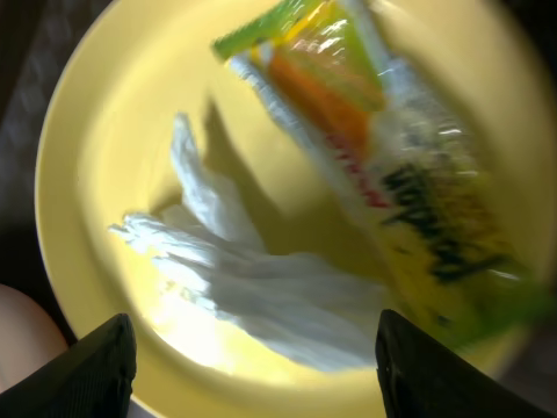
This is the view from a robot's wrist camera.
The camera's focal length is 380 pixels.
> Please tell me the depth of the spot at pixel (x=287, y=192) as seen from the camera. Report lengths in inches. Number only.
5.8
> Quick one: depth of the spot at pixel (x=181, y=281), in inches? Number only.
5.8
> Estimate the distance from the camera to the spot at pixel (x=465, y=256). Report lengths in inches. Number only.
4.7
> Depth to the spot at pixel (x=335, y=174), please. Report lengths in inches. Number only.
5.2
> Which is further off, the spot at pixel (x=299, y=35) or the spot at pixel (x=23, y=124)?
spot at pixel (x=23, y=124)
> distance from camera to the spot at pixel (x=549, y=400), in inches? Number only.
5.3
